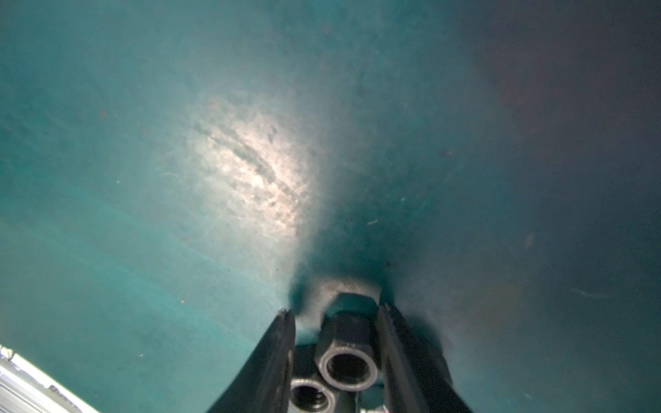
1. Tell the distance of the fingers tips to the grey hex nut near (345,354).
1.1 centimeters
